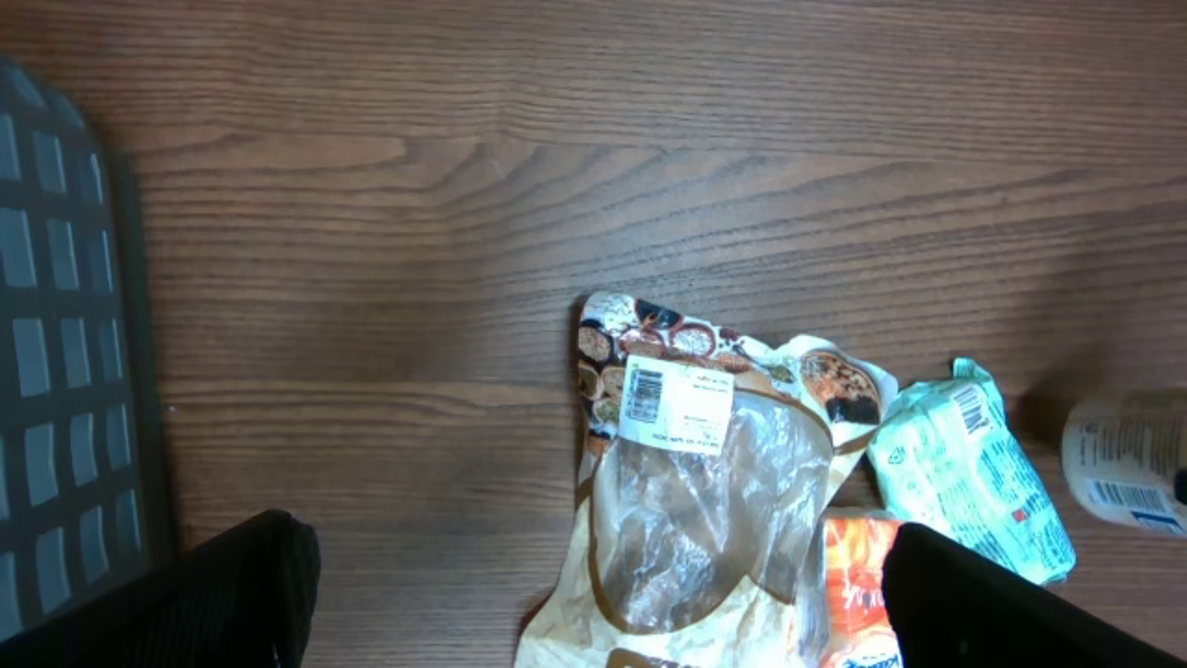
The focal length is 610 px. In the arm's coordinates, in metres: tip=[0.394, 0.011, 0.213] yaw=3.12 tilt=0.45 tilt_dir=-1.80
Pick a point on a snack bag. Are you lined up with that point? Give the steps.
Snack bag: at (957, 479)
Going straight down, the gripper lands at: (553, 394)
Gap right in the image ≈ 0.210 m
Gap up in the image ≈ -0.043 m
Image right, in the arm's axes = (cos(yaw), sin(yaw)) = (cos(3.12), sin(3.12)) = (-1.000, 0.022)
Image up, in the arm's axes = (-sin(yaw), cos(yaw)) = (-0.022, -1.000)
Move = gap right · image right + gap up · image up = 0.210 · (-1.000, 0.022) + (-0.043) · (-0.022, -1.000) = (-0.209, 0.048) m
Goal = tip + move = (0.394, 0.011) + (-0.209, 0.048) = (0.185, 0.059) m
Length of the move = √((-0.209)² + 0.048²) = 0.214 m
Lined up (within 0.02 m)? 0.214 ≥ 0.02, so no
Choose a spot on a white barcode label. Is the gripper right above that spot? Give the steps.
White barcode label: at (677, 396)
Going straight down, the gripper lands at: (553, 394)
Gap right in the image ≈ 0.054 m
Gap up in the image ≈ 0.004 m
Image right, in the arm's axes = (cos(yaw), sin(yaw)) = (cos(3.12), sin(3.12)) = (-1.000, 0.022)
Image up, in the arm's axes = (-sin(yaw), cos(yaw)) = (-0.022, -1.000)
Move = gap right · image right + gap up · image up = 0.054 · (-1.000, 0.022) + 0.004 · (-0.022, -1.000) = (-0.054, -0.003) m
Goal = tip + move = (0.394, 0.011) + (-0.054, -0.003) = (0.340, 0.008) m
Length of the move = √((-0.054)² + (-0.003)²) = 0.054 m
Lined up (within 0.02 m)? 0.054 ≥ 0.02, so no
